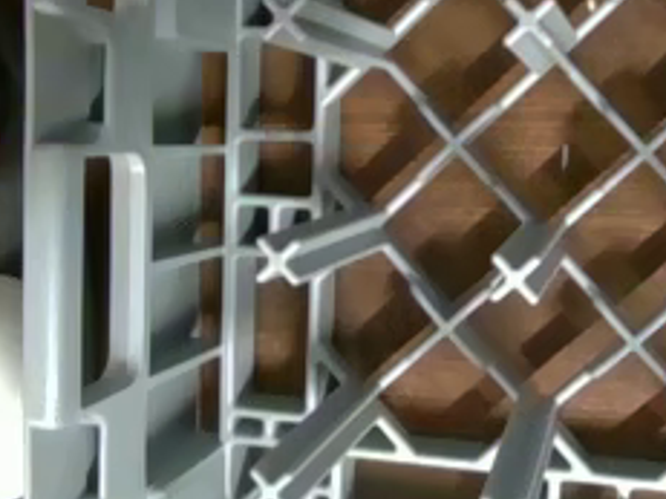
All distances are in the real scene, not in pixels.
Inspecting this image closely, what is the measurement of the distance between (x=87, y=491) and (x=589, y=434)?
0.478ft

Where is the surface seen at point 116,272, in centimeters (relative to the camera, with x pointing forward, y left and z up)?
(25.0, 5.5, -0.6)

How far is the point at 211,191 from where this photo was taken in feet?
0.983

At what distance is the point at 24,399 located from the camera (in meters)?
0.224

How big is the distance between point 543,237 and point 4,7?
8.16 inches

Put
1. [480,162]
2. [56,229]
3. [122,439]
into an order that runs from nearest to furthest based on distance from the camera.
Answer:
[56,229] < [122,439] < [480,162]

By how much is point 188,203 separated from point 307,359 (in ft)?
0.208

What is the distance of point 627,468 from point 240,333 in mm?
126

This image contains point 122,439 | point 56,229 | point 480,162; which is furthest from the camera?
point 480,162

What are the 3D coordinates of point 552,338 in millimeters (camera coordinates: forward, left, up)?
(286, -68, -27)

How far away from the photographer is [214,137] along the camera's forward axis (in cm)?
29.7

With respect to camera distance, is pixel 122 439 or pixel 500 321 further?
pixel 500 321

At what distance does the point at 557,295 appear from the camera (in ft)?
0.929

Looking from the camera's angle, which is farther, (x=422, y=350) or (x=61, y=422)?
(x=422, y=350)

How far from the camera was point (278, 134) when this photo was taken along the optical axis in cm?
29.1

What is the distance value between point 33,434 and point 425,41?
0.511 ft

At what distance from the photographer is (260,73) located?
0.984ft

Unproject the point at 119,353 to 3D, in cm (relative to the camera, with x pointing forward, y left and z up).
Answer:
(25.5, 5.5, -2.7)

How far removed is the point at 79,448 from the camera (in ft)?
0.786

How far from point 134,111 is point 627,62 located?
0.141 metres

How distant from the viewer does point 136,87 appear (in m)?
0.243

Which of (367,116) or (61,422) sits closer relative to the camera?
(61,422)

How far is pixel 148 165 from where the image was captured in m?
0.251
